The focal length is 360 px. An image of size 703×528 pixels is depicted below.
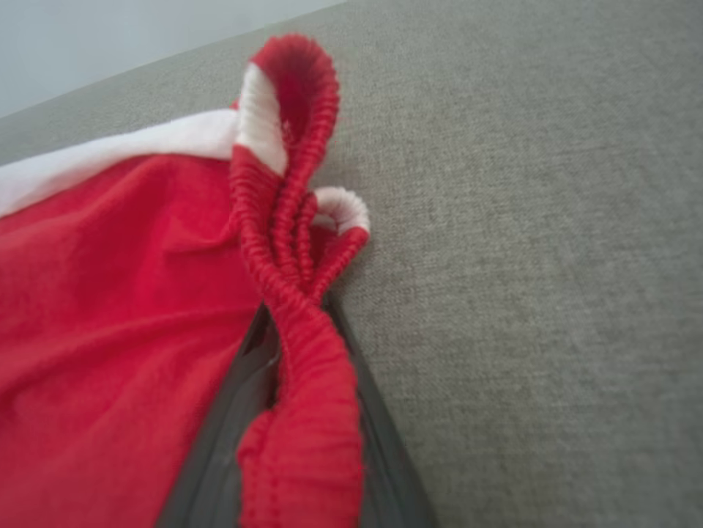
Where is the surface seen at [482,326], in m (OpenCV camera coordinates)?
(0.027, 0.013, 0.079)

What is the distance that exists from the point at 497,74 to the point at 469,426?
4.51 inches

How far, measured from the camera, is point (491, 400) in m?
0.071

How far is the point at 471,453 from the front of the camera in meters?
0.067

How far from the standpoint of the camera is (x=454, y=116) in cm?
11.7

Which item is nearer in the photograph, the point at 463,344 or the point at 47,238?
the point at 463,344

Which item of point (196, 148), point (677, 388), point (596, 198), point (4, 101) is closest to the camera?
point (677, 388)

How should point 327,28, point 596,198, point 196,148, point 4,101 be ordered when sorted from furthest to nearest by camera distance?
point 4,101, point 327,28, point 196,148, point 596,198

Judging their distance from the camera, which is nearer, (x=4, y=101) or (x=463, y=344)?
(x=463, y=344)

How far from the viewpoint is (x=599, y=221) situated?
8.9 cm

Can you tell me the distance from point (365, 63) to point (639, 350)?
132mm

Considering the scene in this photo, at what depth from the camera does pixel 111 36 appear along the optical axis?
1.394ft

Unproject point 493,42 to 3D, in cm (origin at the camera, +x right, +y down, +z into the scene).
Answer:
(5.4, -8.4, 14.0)

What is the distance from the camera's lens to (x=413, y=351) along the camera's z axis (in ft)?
0.257

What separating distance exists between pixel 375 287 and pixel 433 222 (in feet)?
0.078

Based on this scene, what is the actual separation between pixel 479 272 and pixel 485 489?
4.3cm

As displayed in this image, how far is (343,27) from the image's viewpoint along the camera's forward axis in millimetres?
174

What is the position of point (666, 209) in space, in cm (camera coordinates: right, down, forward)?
(7.1, -1.2, 8.7)

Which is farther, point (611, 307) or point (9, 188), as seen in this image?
point (9, 188)

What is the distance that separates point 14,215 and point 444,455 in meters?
0.182

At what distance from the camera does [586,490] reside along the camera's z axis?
62mm

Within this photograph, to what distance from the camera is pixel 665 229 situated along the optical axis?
0.278ft

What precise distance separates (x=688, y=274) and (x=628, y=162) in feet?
0.110
